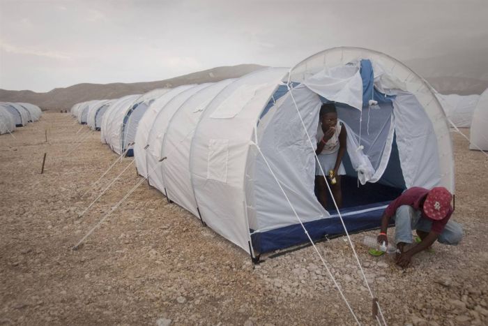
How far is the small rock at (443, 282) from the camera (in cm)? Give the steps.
Edge pixels: (434, 281), (451, 283)
Actual span ≈ 22.6 cm
Span in pixels = sqrt((451 - 434)^2 + (283 - 281)^2) = 17 px
Focal length ≈ 290 px
Depth = focal length * actual span / span in pixels = 290 * 22.6 / 17 = 385.5 cm
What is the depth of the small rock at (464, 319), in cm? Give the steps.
Edge pixels: (455, 319), (471, 319)
Actual span ≈ 18.2 cm
Span in pixels = 471 - 455 = 16 px
Depth = focal length * actual span / span in pixels = 290 * 18.2 / 16 = 329.9 cm
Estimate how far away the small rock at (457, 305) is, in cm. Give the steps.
Edge pixels: (449, 302), (466, 306)
Actual span ≈ 20.6 cm
Span in pixels = sqrt((466 - 449)^2 + (306 - 302)^2) = 17 px
Depth = focal length * actual span / span in pixels = 290 * 20.6 / 17 = 351.4 cm
